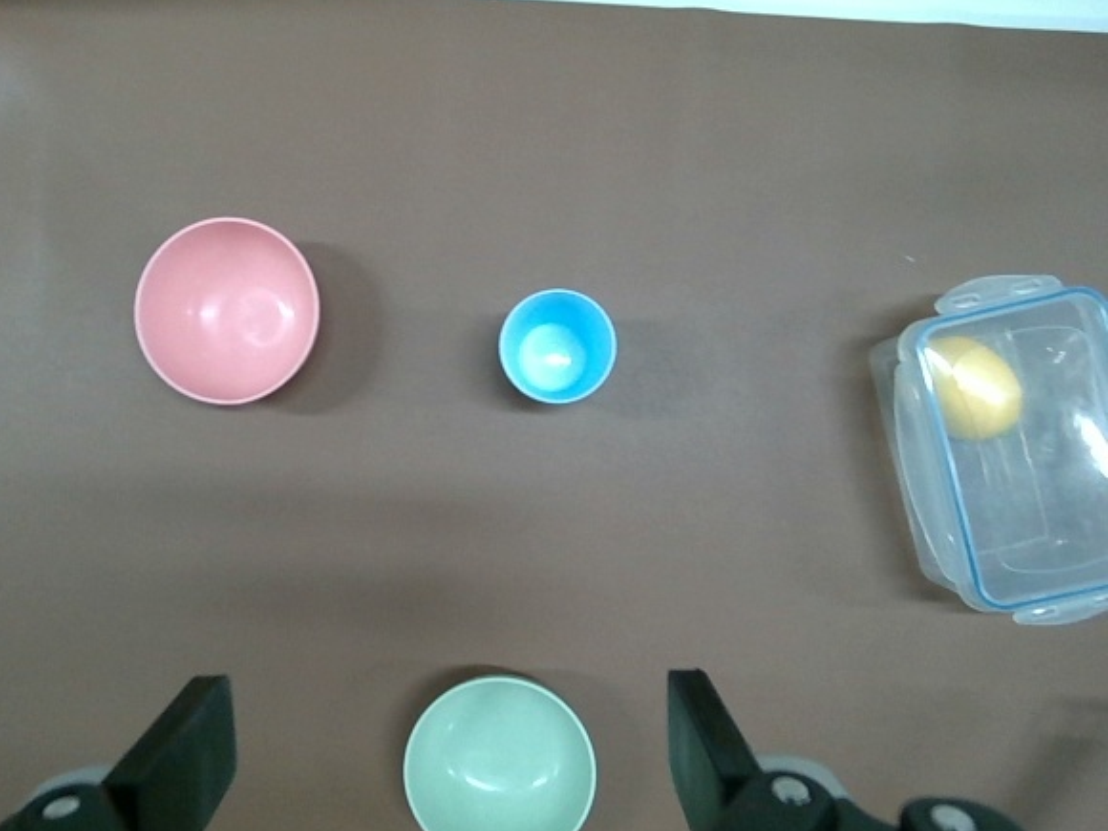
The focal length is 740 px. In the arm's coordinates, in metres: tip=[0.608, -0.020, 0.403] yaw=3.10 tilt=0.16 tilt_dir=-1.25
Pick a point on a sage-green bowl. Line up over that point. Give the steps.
Sage-green bowl: at (497, 774)
Where the gripper would land: (512, 506)
Gap right in the image ≈ -0.014 m
Gap up in the image ≈ -0.201 m
Image right, in the arm's axes = (cos(yaw), sin(yaw)) = (cos(3.10), sin(3.10)) = (-0.999, 0.042)
Image up, in the arm's axes = (-sin(yaw), cos(yaw)) = (-0.042, -0.999)
Move = gap right * image right + gap up * image up = -0.014 * (-0.999, 0.042) + (-0.201) * (-0.042, -0.999) = (0.022, 0.200) m
Target = tip + move = (0.608, -0.020) + (0.022, 0.200) = (0.630, 0.180) m
Length of the move = sqrt(0.022^2 + 0.200^2) = 0.201 m
Lined up before the move (within 0.02 m)? 0.201 >= 0.02, so no
